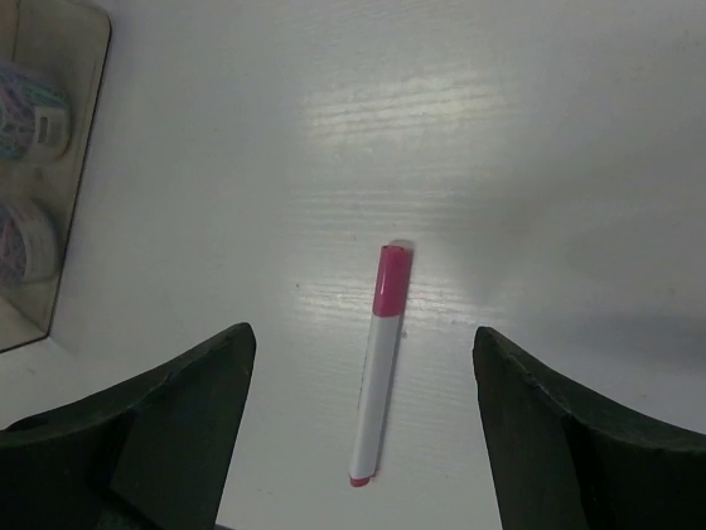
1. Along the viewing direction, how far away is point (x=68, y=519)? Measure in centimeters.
6.6 cm.
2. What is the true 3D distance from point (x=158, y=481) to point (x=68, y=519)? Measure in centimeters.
It comes to 2.5 cm.
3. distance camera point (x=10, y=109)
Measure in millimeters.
275 mm, roughly.
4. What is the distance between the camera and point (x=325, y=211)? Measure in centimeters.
Estimated at 23.4 cm.
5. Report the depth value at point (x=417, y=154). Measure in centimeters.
I'd say 20.8 cm.
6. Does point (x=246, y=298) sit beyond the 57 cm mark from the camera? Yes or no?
No.
